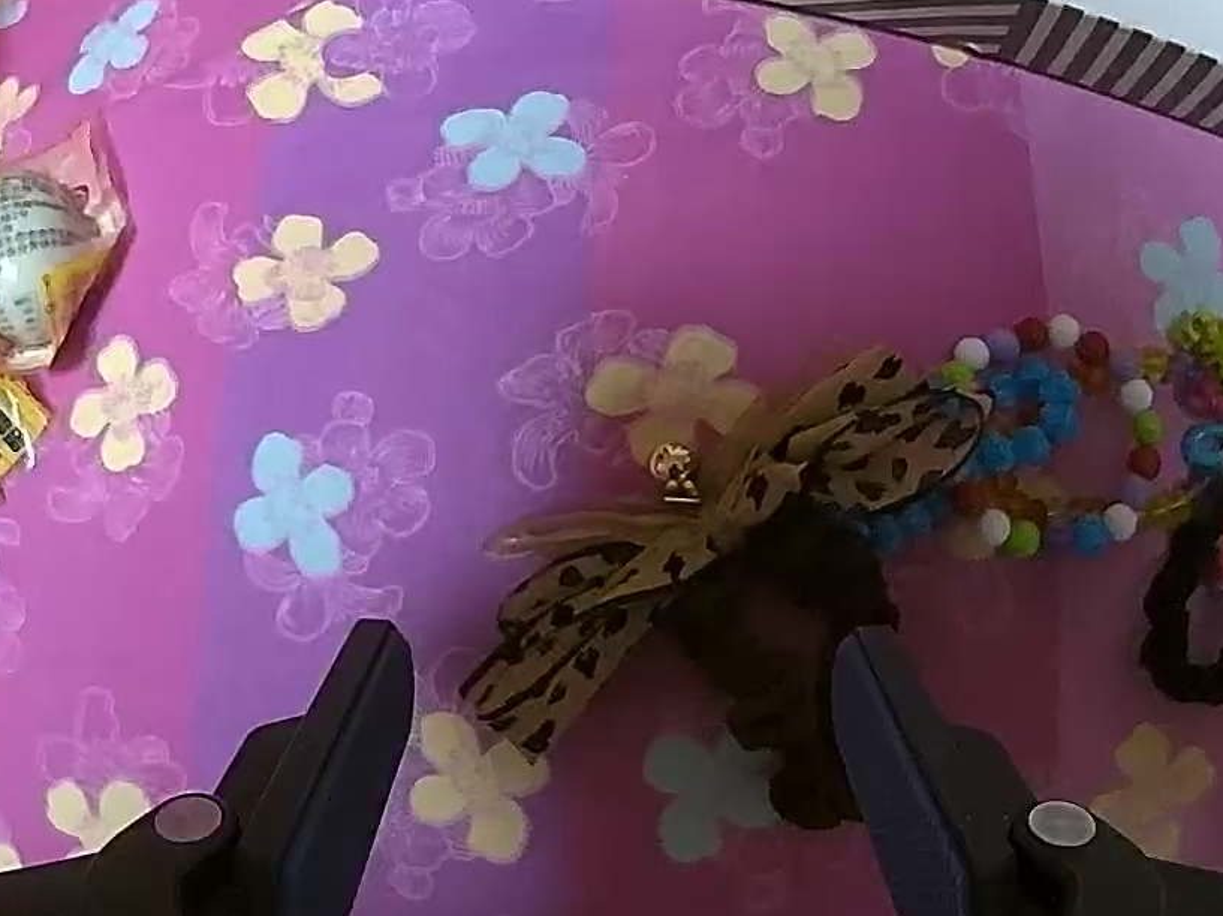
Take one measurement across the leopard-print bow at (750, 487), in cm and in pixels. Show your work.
Real span ≈ 12.6 cm
Edges: (465, 679), (915, 377)
Span in the image = √((915 - 465)² + (679 - 377)²) = 542 px
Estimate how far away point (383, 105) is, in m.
0.270
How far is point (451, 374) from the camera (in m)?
0.250
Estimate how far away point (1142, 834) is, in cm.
20.6
